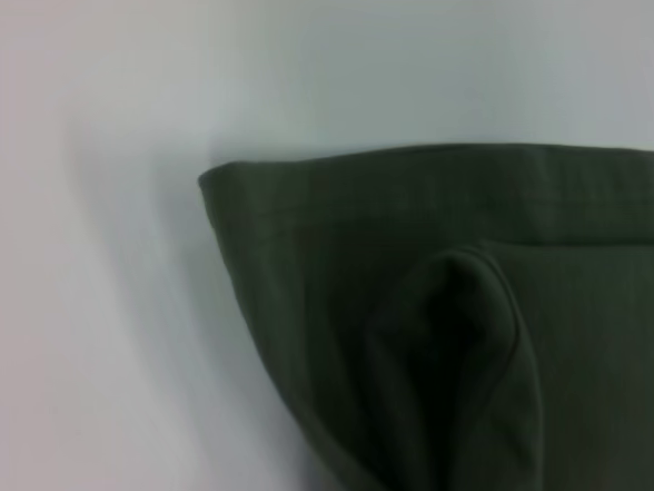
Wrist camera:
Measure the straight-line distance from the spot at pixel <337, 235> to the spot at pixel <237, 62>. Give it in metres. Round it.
Somewhere around 0.06 meters.
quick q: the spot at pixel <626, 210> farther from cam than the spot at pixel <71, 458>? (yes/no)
yes
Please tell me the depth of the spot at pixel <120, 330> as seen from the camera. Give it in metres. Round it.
Estimated at 0.17 meters.
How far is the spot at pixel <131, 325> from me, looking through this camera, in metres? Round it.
Roughly 0.17 meters.
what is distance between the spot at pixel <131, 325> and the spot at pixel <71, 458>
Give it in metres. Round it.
Straight line: 0.03 meters.
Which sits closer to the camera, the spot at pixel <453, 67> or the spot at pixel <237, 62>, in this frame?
The closer one is the spot at pixel <237, 62>.
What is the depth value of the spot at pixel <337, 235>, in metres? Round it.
0.21 meters, roughly.
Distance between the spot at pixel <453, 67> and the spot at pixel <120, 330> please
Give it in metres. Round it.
Roughly 0.15 meters.
